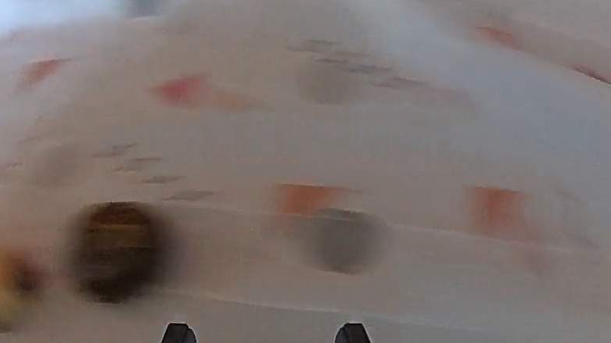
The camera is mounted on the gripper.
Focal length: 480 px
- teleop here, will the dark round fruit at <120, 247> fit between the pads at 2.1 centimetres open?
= no
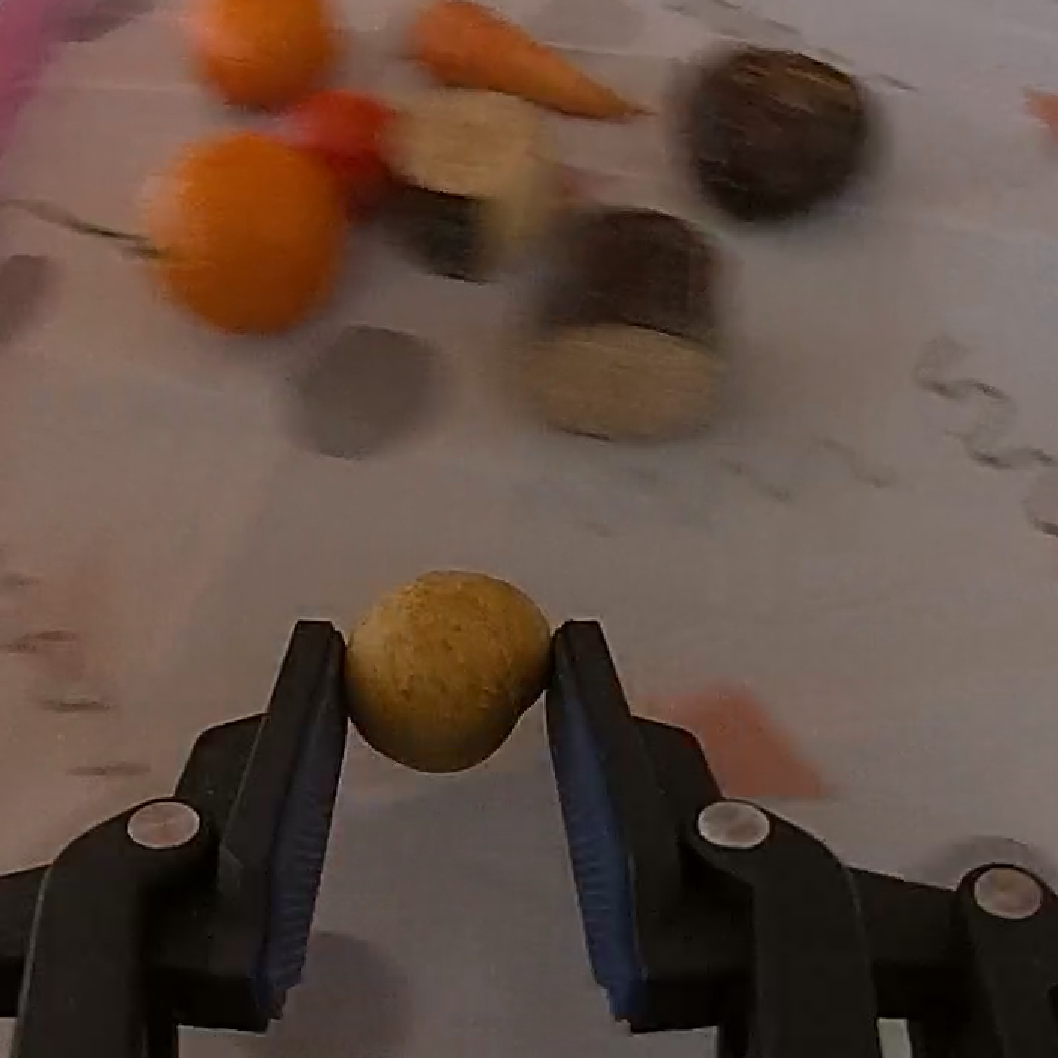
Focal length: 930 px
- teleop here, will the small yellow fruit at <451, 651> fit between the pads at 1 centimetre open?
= no
